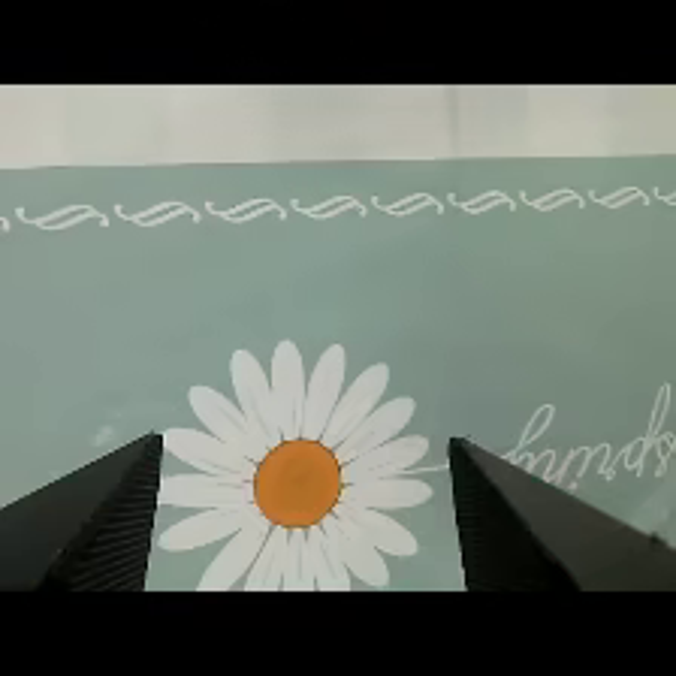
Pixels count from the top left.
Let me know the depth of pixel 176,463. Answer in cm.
28.3 cm
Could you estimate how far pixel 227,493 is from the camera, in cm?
29.0 cm
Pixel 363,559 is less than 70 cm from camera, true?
yes
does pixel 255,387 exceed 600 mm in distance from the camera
no
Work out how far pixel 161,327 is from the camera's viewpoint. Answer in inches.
11.0 in
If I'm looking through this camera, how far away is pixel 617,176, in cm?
33.1 cm
